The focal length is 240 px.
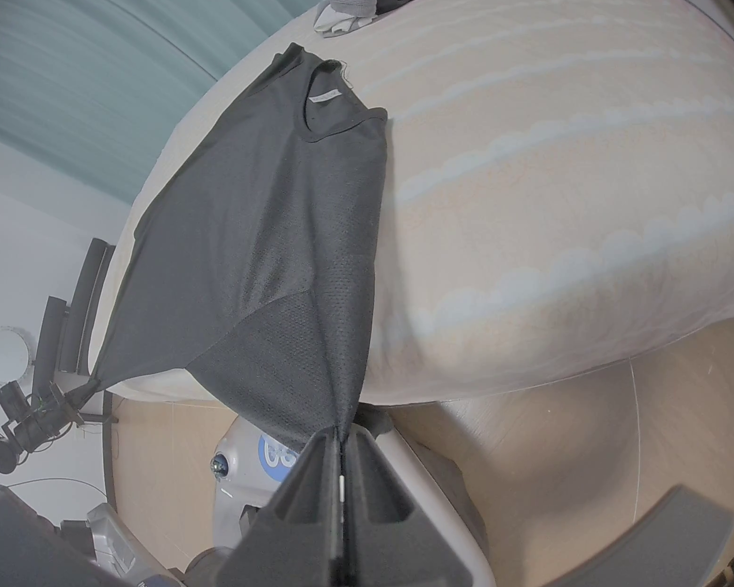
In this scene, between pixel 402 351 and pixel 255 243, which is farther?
pixel 255 243

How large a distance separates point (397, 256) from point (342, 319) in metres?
0.05

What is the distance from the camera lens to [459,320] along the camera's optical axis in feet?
0.39

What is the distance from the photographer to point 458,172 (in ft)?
0.43

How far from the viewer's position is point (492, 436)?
0.42 metres

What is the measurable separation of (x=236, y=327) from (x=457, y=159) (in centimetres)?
18.9

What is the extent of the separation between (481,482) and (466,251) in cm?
51.3

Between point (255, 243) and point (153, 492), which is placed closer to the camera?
point (255, 243)

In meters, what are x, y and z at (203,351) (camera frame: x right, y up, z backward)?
(-0.143, -0.051, -0.181)

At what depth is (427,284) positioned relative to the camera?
4.88 inches

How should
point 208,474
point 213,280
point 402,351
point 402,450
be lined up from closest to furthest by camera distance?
point 402,351, point 213,280, point 402,450, point 208,474

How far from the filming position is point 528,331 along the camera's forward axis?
0.11 m

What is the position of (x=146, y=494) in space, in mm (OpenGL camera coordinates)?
(-1276, -1206, -807)

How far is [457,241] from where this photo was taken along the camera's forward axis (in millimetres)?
122

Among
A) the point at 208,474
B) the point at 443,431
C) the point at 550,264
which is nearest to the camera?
the point at 550,264

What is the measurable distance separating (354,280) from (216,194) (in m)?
0.25

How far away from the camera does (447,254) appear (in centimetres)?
12.2

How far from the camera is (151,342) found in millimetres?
237

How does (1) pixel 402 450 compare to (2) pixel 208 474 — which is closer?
(1) pixel 402 450

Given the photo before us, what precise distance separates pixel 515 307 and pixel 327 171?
0.475 feet

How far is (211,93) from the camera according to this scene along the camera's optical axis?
0.77m

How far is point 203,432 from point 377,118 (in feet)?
3.62

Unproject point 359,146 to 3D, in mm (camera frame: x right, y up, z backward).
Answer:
(-3, 103, -156)
